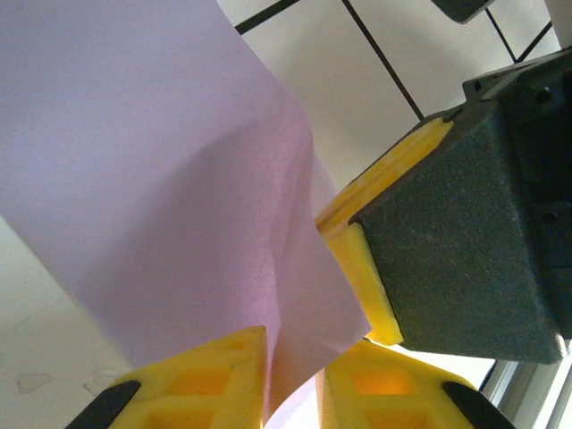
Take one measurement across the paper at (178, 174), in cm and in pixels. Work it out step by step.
Physical size: about 10.4 cm
Edge pixels: (54, 276), (283, 89)
Size in the image = sqrt((283 - 54)^2 + (276 - 89)^2) = 296 px
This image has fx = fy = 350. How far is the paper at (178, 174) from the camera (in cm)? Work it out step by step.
Depth = focal length * physical size / size in the image = 350 * 10.4 / 296 = 12.3 cm
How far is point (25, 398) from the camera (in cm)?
9.6
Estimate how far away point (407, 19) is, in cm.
18.1
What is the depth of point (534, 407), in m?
0.189
